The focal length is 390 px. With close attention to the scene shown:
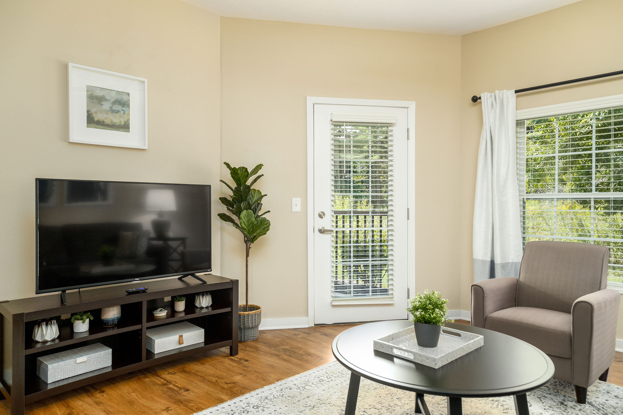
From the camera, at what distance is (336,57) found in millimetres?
3623

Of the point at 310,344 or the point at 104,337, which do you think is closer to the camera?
the point at 104,337

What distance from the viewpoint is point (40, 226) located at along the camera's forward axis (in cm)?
215

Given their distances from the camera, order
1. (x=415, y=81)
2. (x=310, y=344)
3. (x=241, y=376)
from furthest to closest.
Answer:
(x=415, y=81) > (x=310, y=344) > (x=241, y=376)

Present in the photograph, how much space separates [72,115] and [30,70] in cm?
34

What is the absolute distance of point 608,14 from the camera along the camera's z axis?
304 cm

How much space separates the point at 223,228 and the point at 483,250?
7.75 ft

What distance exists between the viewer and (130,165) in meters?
2.83

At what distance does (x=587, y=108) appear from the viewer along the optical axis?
3141 mm

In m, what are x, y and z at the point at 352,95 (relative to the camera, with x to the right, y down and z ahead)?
(0.38, -1.05, 3.64)

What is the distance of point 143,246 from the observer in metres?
2.59

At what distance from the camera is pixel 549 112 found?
3338 mm

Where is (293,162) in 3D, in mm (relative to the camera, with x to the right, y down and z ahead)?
(-162, -407, 3543)

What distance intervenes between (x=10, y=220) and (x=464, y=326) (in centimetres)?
270

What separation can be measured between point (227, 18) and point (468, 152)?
2598mm

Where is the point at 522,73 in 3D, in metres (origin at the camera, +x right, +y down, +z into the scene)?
(1.91, -1.22, 3.52)

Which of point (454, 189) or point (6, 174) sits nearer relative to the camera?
point (6, 174)

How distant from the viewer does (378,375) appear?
147 cm

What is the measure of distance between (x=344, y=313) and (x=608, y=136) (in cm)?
262

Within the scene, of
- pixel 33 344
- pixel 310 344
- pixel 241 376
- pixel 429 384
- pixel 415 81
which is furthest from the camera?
pixel 415 81

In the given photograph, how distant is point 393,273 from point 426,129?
144 cm

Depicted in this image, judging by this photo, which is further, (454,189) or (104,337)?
(454,189)

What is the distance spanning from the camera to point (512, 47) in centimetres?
358
